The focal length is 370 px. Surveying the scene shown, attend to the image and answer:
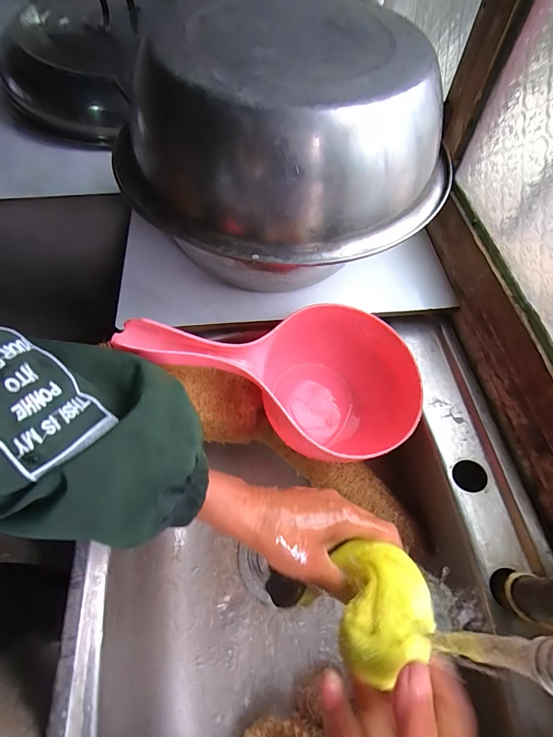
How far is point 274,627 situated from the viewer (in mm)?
414

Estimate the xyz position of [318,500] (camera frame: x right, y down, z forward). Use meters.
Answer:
(0.033, 0.106, 0.299)

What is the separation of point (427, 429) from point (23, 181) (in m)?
0.661

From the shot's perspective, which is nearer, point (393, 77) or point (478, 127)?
point (393, 77)

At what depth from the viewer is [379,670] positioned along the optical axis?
0.709 feet

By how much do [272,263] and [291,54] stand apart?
0.173m

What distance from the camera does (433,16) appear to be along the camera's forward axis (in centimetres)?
48.3

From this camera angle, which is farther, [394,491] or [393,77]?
[394,491]

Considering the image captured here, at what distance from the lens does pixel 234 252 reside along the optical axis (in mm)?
320

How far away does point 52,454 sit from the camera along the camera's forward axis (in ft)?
0.741

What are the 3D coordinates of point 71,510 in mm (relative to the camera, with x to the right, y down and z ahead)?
(-123, 85, 223)

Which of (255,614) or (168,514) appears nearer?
(168,514)

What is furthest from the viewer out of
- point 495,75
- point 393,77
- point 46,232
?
point 46,232

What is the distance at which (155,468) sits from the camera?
0.227 m

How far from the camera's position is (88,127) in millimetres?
627

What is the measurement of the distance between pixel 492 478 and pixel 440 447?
53 mm

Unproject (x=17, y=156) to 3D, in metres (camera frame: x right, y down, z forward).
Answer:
(-0.412, -0.338, 0.594)

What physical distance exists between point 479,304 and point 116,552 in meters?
0.470

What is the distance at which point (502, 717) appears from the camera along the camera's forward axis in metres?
0.284

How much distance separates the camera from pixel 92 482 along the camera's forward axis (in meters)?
0.220

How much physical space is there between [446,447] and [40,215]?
0.653 meters

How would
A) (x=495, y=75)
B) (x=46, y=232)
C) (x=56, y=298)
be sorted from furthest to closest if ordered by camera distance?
(x=56, y=298), (x=46, y=232), (x=495, y=75)

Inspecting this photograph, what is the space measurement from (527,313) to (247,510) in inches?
12.21
